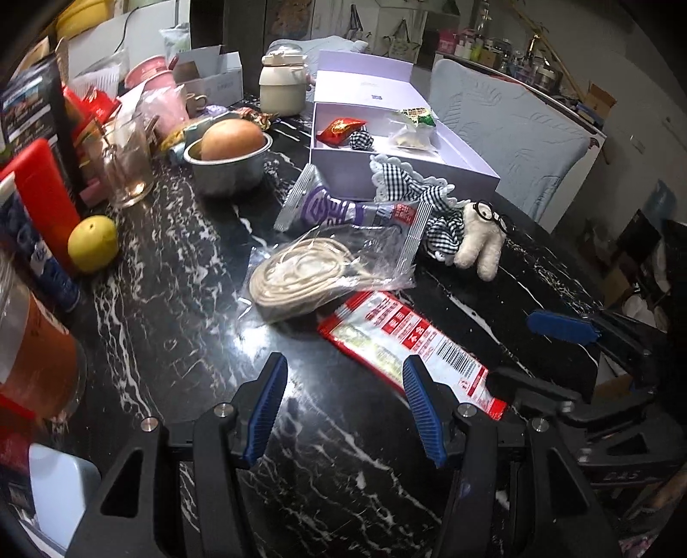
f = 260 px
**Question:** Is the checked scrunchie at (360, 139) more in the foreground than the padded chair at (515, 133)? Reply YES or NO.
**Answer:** YES

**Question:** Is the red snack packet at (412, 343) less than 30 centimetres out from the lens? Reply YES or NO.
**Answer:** YES

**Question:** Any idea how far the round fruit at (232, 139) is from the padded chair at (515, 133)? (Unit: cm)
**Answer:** They're about 62.1 centimetres apart.

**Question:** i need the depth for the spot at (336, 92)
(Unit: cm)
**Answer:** It's about 37.4 centimetres away.

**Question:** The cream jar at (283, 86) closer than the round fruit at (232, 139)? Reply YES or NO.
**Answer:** NO

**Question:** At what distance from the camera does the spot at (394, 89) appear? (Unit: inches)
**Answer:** 16.6 inches.

